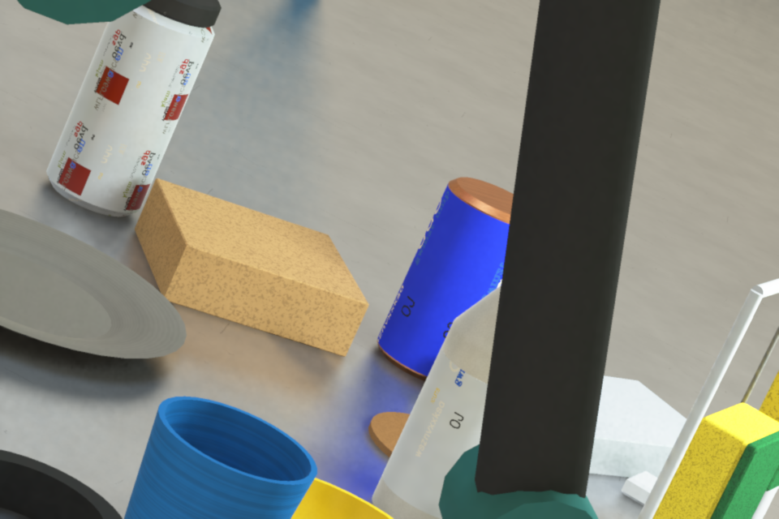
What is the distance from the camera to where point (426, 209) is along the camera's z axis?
2.153 metres

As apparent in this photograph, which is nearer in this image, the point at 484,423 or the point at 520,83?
the point at 484,423

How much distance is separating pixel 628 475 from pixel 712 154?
3.659ft

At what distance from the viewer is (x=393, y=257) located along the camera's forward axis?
1.992 meters

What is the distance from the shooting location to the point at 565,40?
102.2 centimetres

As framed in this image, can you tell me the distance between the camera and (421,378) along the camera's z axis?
1759 mm

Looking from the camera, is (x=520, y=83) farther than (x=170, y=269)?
Yes

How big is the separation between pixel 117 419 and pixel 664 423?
1.492 feet

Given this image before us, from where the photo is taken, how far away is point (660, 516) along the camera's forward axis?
4.813 feet

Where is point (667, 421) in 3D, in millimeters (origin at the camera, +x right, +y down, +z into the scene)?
(181, 106, 1809)

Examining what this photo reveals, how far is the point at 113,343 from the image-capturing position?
155.6 centimetres

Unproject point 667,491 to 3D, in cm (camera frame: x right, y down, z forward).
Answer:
(14.7, 12.2, 146.5)

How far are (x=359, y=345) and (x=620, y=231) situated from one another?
2.391 feet

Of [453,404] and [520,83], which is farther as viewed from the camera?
[520,83]

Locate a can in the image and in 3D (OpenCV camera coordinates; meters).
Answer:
[448,272], at (0.037, 0.008, 1.739)

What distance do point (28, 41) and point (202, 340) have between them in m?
0.535

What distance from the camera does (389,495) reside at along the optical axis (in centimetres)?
151.4

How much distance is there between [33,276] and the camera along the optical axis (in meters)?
1.624
